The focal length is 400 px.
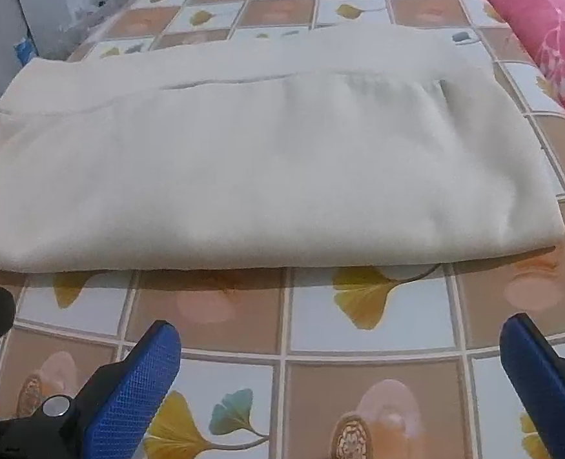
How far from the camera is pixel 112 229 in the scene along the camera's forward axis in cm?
23.3

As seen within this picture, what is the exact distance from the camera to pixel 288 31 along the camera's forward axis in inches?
17.03

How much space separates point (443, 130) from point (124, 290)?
0.251 meters

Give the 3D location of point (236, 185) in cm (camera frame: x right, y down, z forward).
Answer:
(-2.8, -2.6, 23.7)

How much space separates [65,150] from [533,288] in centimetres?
35.9

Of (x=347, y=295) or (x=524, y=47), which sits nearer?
(x=347, y=295)

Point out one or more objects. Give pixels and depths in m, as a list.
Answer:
- large cream cloth (245, 168): 0.244 m
- tiled-pattern table (368, 432): 0.181 m

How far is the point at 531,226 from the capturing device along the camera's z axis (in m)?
0.209

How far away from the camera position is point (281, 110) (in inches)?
10.53

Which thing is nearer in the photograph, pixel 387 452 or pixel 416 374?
pixel 387 452

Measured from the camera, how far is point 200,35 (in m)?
0.451

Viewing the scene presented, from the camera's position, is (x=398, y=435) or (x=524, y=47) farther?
(x=524, y=47)

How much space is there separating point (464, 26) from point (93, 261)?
0.466 meters

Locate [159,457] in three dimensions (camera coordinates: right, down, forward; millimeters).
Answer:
(-70, 122, 184)

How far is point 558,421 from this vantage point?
0.064 m

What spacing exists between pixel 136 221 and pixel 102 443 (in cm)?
17.6

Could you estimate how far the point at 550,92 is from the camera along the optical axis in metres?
0.303

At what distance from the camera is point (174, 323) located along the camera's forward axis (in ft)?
0.757
